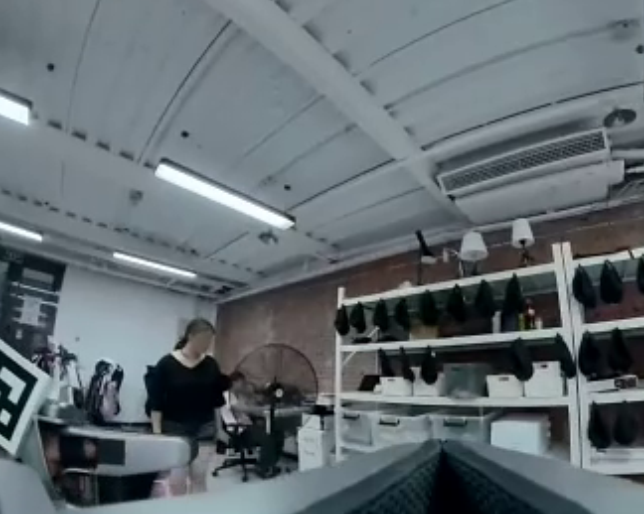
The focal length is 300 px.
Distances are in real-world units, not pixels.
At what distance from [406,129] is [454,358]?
2.043 m

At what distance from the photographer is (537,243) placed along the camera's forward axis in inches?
91.45

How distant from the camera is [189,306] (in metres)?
6.874

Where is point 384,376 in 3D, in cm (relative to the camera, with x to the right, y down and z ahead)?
(50.1, 104.1, 247.8)

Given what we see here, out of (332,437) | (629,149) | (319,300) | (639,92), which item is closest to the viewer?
(639,92)

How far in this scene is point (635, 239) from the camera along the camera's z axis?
160.6 cm

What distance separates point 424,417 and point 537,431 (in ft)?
2.861

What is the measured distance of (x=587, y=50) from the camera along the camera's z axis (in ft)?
3.822

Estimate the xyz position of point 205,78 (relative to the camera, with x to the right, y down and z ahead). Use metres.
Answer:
(-0.882, -1.240, 2.115)

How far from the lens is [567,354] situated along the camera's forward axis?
125.7cm

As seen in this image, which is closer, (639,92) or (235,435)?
(639,92)

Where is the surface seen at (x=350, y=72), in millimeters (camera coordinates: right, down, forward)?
(115, -1211, 1899)

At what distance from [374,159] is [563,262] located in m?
1.826

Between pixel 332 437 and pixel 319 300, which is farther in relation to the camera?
pixel 319 300

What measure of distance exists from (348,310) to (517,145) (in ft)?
7.129

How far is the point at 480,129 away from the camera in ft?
6.521

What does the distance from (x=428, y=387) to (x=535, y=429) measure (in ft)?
2.925

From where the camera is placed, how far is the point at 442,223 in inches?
135.92

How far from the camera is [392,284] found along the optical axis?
11.728 feet

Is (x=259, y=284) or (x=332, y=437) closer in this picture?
(x=332, y=437)

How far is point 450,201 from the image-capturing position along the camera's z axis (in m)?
2.682

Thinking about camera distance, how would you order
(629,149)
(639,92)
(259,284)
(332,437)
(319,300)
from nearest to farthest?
(639,92)
(629,149)
(332,437)
(319,300)
(259,284)

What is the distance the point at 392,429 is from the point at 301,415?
1734 mm
